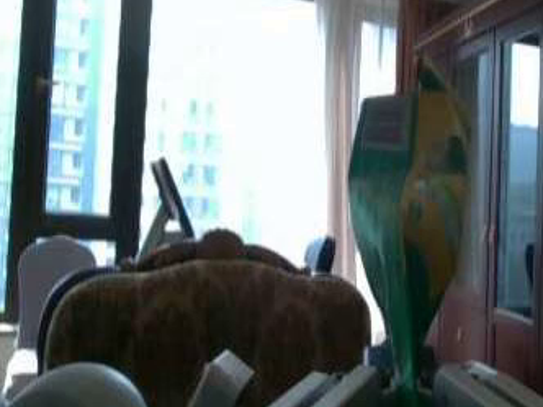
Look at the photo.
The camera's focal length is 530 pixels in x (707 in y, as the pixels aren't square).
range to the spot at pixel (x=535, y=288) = 2.26 m
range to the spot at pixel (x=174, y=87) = 3.79 m
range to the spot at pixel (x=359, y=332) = 1.78 m
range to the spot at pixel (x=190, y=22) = 3.79 m
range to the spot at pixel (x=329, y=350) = 1.75 m
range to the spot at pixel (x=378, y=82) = 3.73 m
